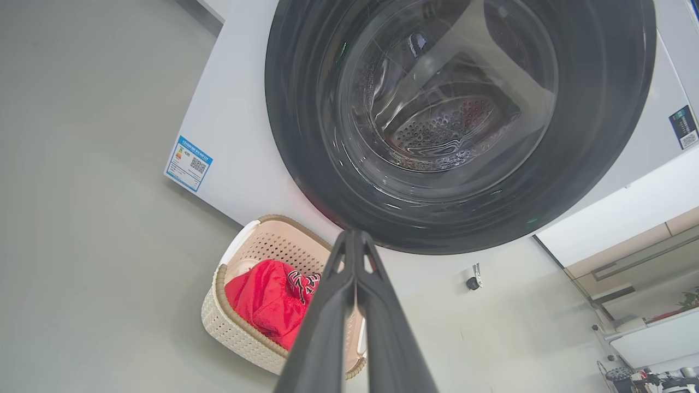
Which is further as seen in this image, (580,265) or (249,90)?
(580,265)

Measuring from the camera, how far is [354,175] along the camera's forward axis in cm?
45.7

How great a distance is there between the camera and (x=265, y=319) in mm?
393

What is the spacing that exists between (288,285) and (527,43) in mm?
534

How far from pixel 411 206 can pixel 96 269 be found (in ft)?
1.65

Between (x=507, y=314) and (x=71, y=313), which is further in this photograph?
(x=507, y=314)

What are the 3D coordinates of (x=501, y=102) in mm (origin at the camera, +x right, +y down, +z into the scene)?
(220, -159, 388)

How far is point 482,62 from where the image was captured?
36.8 centimetres

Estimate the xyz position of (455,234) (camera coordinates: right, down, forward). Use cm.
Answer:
(18.2, 4.4, 46.5)

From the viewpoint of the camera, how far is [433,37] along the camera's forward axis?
0.37m

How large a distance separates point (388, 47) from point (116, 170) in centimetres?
52.9

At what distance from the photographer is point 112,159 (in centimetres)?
48.8

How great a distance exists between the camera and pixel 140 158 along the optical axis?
52.7cm

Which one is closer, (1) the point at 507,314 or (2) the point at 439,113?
(2) the point at 439,113

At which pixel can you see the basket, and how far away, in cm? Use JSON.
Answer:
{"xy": [240, 332], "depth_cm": 36.1}

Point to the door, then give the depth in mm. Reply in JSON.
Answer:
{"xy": [458, 126], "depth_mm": 428}

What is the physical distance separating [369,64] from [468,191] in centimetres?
25.9

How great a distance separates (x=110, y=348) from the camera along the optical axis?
1.126 ft

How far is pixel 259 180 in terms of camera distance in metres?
0.51
